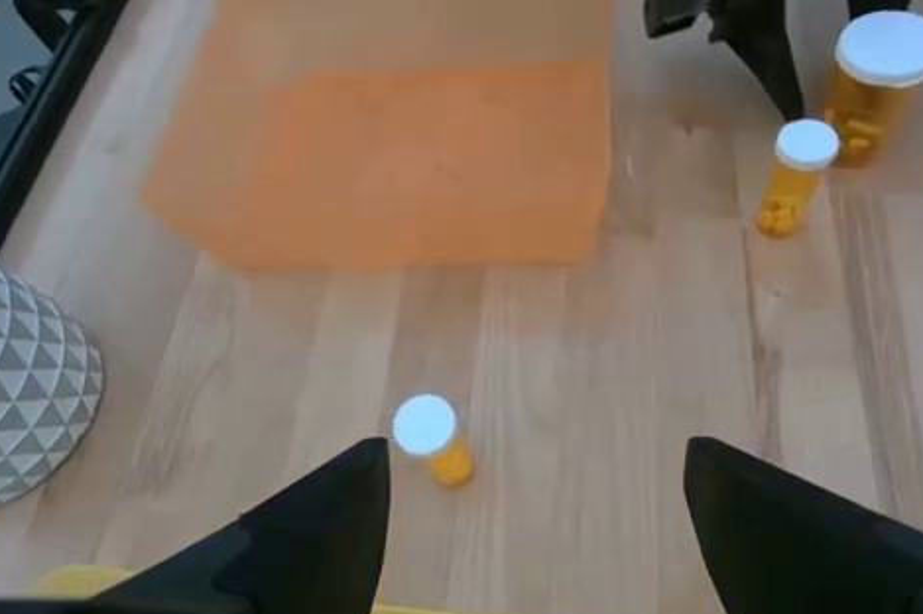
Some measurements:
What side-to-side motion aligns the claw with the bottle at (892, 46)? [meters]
Just about 0.186 meters to the right.
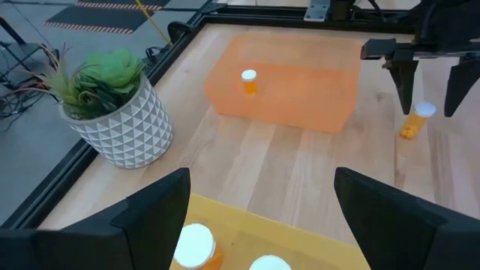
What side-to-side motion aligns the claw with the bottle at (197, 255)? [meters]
Just about 0.056 meters to the left.
